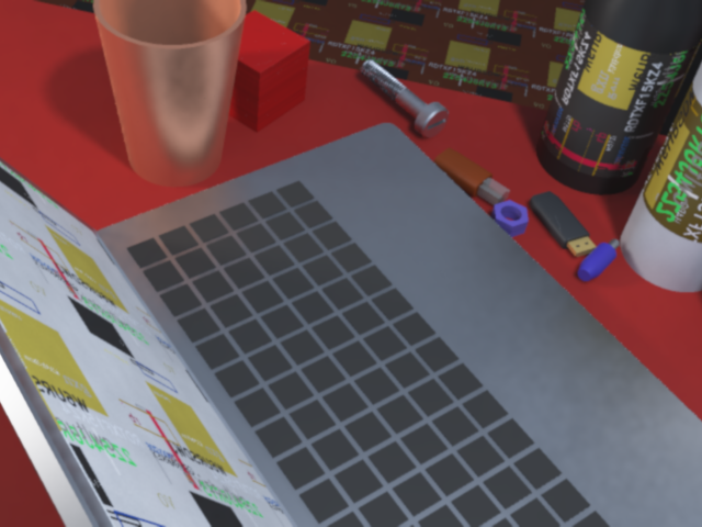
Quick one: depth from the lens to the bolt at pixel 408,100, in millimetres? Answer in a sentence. The bolt at pixel 408,100 sits about 619 millimetres away.
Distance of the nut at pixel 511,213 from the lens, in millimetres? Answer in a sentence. I'd say 575 millimetres.
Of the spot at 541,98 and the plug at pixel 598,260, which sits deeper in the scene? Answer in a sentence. The farther one is the spot at 541,98.
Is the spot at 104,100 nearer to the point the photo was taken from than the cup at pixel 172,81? no
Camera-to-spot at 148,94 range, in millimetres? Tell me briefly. Estimated at 505 millimetres.
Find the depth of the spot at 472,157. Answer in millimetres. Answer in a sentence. The camera is 612 millimetres from the spot at 472,157.
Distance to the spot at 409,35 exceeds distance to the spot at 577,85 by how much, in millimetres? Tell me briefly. 1633 millimetres, approximately.
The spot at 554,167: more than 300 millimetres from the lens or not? yes
